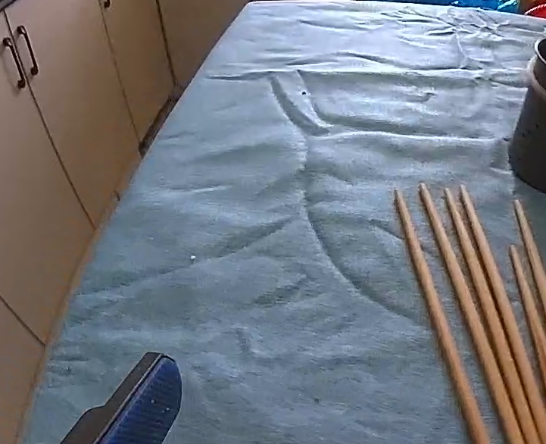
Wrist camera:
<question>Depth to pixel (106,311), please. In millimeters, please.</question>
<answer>279mm</answer>
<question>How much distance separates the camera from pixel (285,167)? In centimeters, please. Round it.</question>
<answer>35cm</answer>
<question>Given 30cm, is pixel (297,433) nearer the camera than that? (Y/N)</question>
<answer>Y</answer>
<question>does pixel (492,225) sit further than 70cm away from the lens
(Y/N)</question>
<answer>N</answer>
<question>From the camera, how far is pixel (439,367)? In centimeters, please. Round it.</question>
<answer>23cm</answer>
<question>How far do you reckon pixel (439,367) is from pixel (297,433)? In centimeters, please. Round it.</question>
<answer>8cm</answer>
